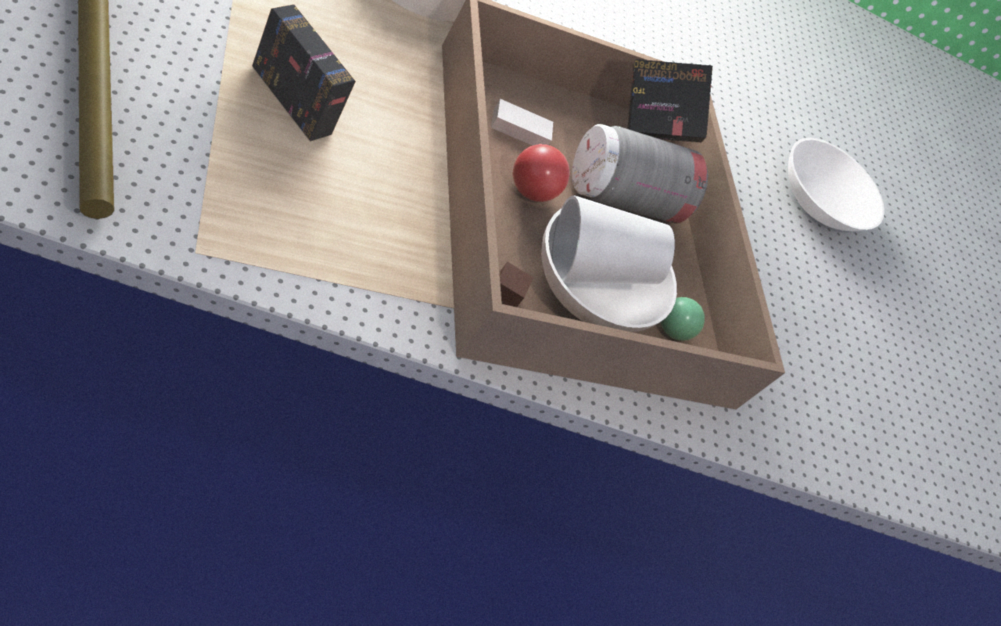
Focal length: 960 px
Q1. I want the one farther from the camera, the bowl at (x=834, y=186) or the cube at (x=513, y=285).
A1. bowl

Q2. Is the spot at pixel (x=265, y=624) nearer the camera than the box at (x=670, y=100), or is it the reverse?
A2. box at (x=670, y=100)

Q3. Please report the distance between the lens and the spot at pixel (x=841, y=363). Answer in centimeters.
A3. 105.6

